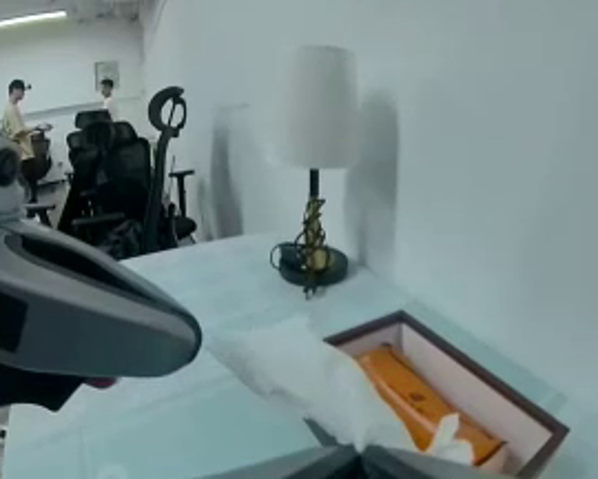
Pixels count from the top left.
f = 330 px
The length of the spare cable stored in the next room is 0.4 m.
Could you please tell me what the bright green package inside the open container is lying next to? The package is actually orange rather than green, and it lies next to some crumpled white material.
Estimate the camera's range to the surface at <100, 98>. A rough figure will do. ~4689 millimetres.
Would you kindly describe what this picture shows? A robot or hand-held gripper is over a pale table with a lamp and an open dark-rimmed box holding an orange package and white material, while black office chairs and two people are in the background.
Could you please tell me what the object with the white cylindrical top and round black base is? A table lamp
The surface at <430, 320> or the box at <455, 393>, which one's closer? The box at <455, 393>.
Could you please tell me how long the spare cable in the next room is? The spare cable is 0.4 m long.
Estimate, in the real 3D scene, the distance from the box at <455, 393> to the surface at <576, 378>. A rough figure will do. ~183 millimetres.
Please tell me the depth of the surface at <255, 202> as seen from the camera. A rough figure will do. ~1164 millimetres.
